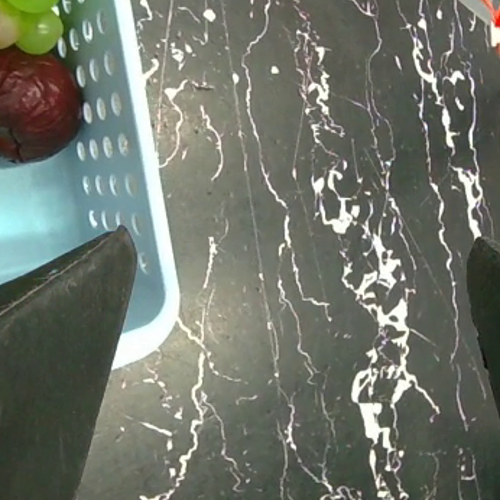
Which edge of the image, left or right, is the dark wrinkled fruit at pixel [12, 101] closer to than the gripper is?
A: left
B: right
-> A: left
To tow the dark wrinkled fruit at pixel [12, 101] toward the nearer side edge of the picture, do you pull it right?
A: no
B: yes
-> A: no
